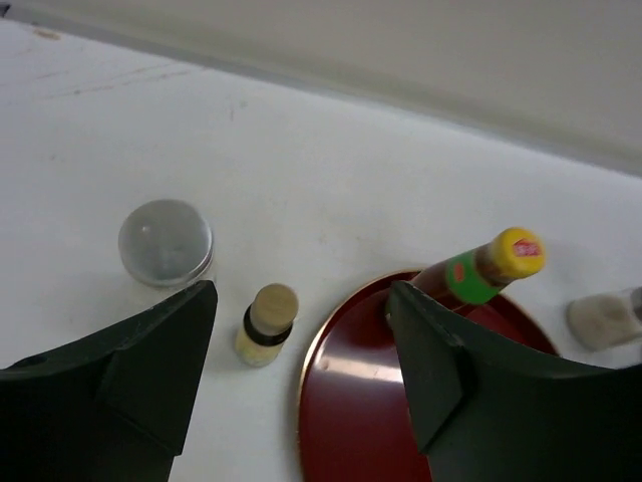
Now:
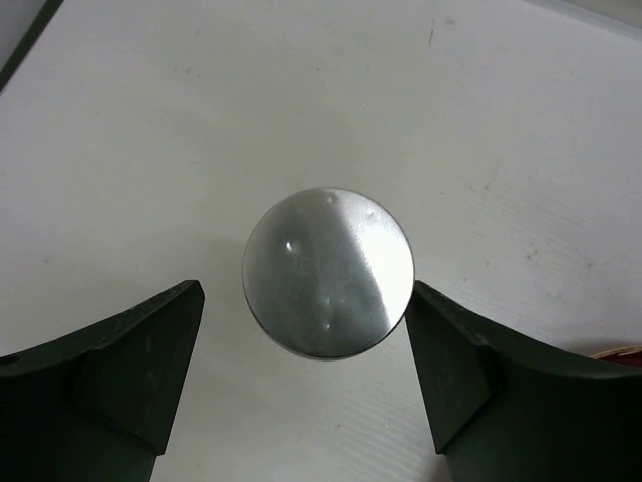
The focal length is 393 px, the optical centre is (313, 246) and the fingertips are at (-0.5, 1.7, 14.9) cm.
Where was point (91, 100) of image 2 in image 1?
out of view
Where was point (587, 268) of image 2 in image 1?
[357, 241]
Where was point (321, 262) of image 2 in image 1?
[162, 234]
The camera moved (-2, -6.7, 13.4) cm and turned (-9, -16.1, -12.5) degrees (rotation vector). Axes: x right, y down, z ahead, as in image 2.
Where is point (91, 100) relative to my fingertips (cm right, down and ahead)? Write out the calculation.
In image 1: out of view, so can't triangulate
Depth ~ 30.5 cm
Right of the camera ~ -17.5 cm
Down from the camera ~ -11.5 cm
From the fingertips = (right, down, depth) - fingertips = (-17.5, -11.5, 30.5) - (-0.5, 1.7, 14.9) = (-17.0, -13.2, 15.6) cm
Is that point where the fingertips would close? no
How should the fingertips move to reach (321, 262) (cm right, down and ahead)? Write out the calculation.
In image 1: (162, 234)
Lens distortion: small
With the camera's turn undone = (162, 234) rotated by (9, 16.1, 12.5) degrees = (289, 155)
Disparity in y = 155 - 262 = -107 px
Pixels from centre = 155 - 246 = -91 px
Depth = (focal length * move down - pixels from centre * move ahead) / disparity = (393 * (-6.7) - (-91) * 13.4) / (-107) = (-2633.1 - (-1219.4)) / (-107) = -1413.7 / (-107) = 13.2 cm
Right of the camera = (x - centre x) * depth / focal length = (321 - 313) * 13.2 / 393 = 0.3 cm
Down from the camera = (y - centre y) * depth / focal length = (262 - 246) * 13.2 / 393 = 0.5 cm
From the fingertips = (right, down, depth) - fingertips = (0.3, 0.5, 13.2) - (-0.5, 1.7, 14.9) = (0.8, -1.2, -1.7) cm
Is that point where the fingertips would close? no
